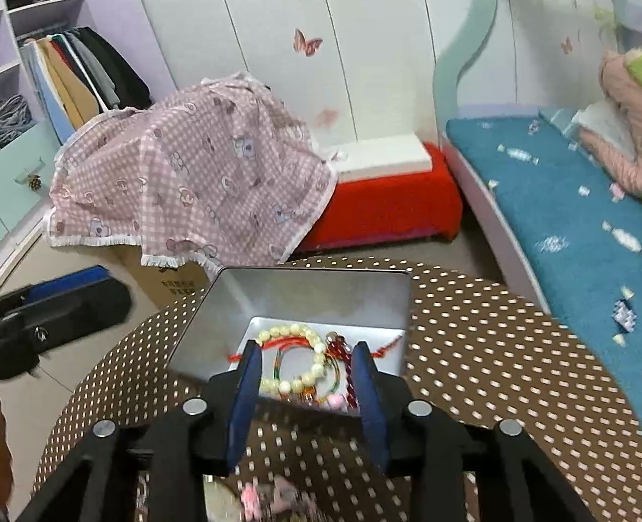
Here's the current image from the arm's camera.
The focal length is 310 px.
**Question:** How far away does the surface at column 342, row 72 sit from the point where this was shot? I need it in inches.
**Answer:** 44.7 in

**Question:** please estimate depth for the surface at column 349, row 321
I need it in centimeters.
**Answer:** 24.1 cm

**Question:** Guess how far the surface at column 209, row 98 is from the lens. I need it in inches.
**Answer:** 32.6 in

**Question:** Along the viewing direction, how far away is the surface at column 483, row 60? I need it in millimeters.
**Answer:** 988 mm

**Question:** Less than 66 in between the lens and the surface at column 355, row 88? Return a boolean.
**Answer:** true

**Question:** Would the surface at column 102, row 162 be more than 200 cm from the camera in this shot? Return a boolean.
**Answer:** false

